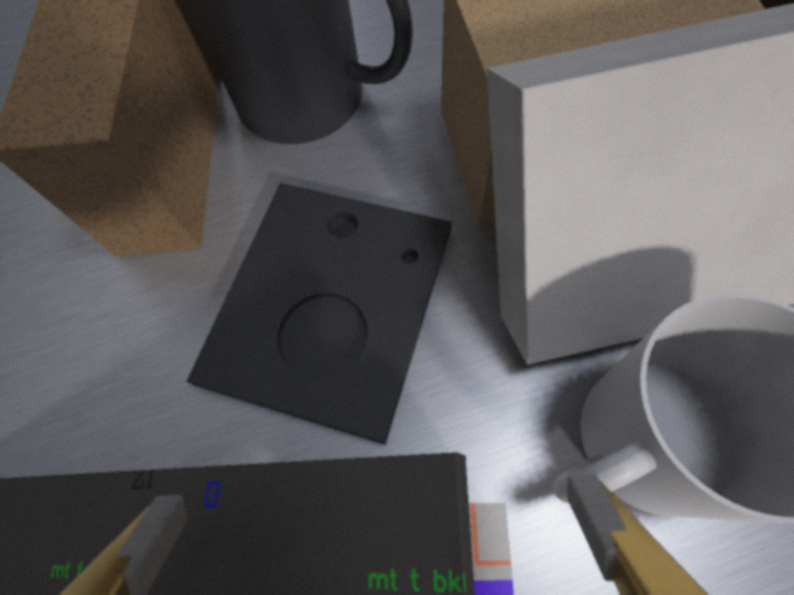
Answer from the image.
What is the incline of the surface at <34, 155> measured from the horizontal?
90°.

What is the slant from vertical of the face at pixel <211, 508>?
72°.

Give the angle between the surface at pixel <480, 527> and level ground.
0°.

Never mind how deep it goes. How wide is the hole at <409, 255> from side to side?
0.9 cm.

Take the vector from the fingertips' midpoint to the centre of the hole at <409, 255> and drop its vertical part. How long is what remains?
12.0 cm.

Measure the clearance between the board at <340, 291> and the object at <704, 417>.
7.3 cm.

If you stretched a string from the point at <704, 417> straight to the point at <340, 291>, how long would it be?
17.7 cm.

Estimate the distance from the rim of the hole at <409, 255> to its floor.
0.8 cm.

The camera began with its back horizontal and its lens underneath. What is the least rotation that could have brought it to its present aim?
24°.

